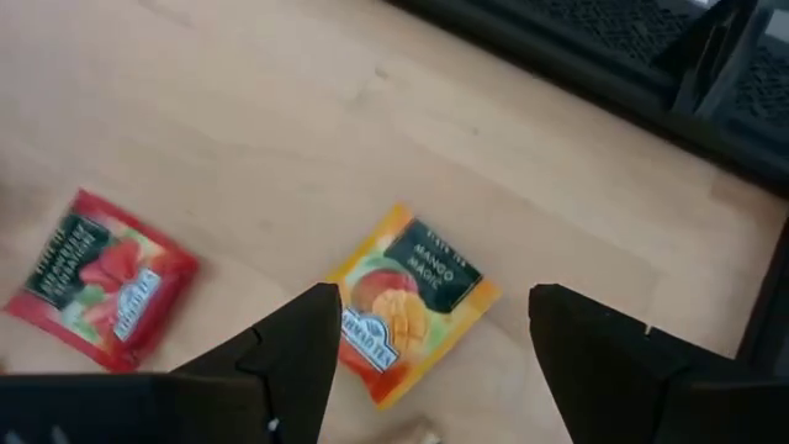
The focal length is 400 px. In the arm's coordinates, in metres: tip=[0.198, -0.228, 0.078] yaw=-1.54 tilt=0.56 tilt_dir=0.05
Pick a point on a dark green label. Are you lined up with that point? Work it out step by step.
Dark green label: pixel (445, 275)
Where the gripper would land: (422, 297)
Offset right in the picture ≈ 0.010 m
Offset up in the picture ≈ 0.011 m
Picture right, in the arm's axes = (cos(yaw), sin(yaw)) = (cos(-1.54), sin(-1.54)) = (0.031, -1.000)
Picture up, in the arm's axes = (-sin(yaw), cos(yaw)) = (1.000, 0.031)
Move = offset right * picture right + offset up * picture up = 0.010 * (0.031, -1.000) + 0.011 * (1.000, 0.031) = (0.011, -0.010) m
Target = tip + move = (0.198, -0.228) + (0.011, -0.010) = (0.209, -0.238) m
Length of the move = sqrt(0.011^2 + (-0.010)^2) = 0.015 m
Lined up (within 0.02 m)? 0.015 < 0.02, so yes
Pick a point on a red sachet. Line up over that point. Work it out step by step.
Red sachet: pixel (107, 281)
Where the gripper would land: (422, 297)
Offset right in the picture ≈ -0.146 m
Offset up in the picture ≈ 0.006 m
Picture right, in the arm's axes = (cos(yaw), sin(yaw)) = (cos(-1.54), sin(-1.54)) = (0.031, -1.000)
Picture up, in the arm's axes = (-sin(yaw), cos(yaw)) = (1.000, 0.031)
Move = offset right * picture right + offset up * picture up = -0.146 * (0.031, -1.000) + 0.006 * (1.000, 0.031) = (0.001, 0.146) m
Target = tip + move = (0.198, -0.228) + (0.001, 0.146) = (0.199, -0.082) m
Length of the move = sqrt(0.001^2 + 0.146^2) = 0.146 m
Lined up to begin with (within 0.02 m)? 0.146 >= 0.02, so no
